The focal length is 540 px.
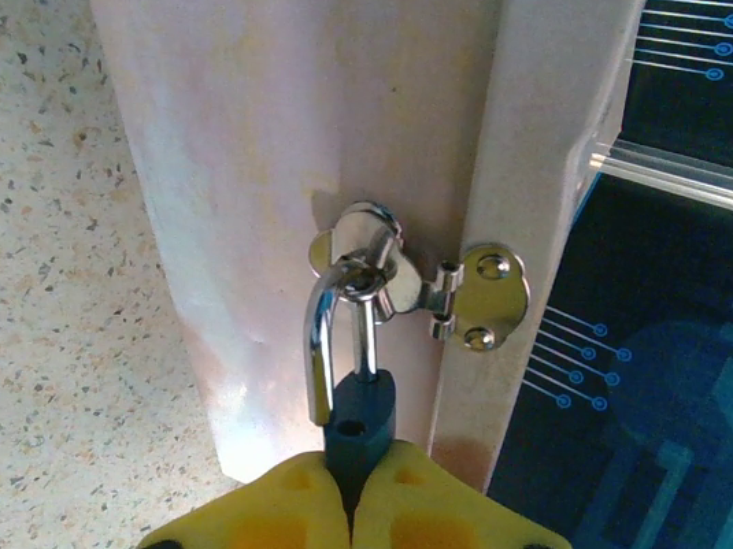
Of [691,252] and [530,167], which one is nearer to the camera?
[530,167]

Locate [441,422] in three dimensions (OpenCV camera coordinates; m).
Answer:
(0.016, 0.031, 0.112)

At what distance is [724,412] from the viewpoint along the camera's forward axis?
650 mm

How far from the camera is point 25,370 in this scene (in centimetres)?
14.9

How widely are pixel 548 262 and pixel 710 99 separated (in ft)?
2.388

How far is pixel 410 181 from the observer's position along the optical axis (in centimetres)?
9.0

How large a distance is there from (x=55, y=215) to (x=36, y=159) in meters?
0.016

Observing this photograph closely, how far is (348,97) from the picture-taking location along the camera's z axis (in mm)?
88

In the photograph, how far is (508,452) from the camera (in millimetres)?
698

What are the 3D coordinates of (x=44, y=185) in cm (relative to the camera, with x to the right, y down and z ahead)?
(-8.3, -2.3, 13.4)

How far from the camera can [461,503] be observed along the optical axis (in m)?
0.072

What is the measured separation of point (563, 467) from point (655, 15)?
0.538 metres

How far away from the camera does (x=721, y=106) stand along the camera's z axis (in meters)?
0.660

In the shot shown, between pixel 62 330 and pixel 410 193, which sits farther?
pixel 62 330

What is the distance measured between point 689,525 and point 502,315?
27.07 inches

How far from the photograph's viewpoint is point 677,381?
679 millimetres

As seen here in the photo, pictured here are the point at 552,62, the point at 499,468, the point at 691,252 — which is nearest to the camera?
the point at 552,62
